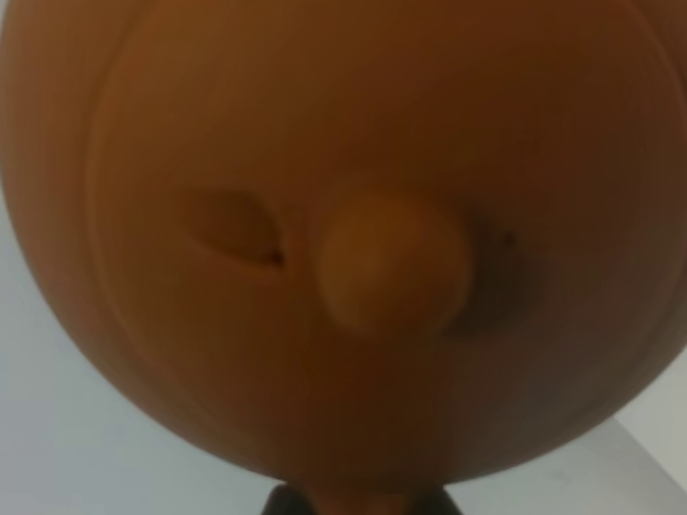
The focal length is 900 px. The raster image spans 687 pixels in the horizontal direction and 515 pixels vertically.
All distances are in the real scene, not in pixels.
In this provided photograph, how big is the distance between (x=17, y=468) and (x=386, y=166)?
0.26m

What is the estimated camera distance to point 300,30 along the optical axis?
0.08 m

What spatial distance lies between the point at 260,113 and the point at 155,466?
25.1 centimetres

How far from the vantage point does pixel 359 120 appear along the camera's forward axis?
0.08 m

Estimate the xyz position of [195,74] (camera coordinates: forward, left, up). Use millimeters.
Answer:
(84, 14, 17)

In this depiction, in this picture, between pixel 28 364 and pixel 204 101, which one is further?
pixel 28 364

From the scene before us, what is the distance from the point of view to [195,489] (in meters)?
0.32

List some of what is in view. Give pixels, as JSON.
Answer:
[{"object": "brown teapot", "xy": [370, 192]}]

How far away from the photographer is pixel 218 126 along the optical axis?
85mm

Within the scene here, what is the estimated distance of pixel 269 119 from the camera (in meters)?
0.08

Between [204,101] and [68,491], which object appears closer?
[204,101]

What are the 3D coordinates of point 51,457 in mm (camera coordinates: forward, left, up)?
(303, 98, -67)

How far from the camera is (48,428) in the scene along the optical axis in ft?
0.98

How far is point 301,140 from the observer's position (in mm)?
84

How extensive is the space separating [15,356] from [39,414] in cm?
2.2

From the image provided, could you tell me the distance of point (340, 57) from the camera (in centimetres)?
8.1
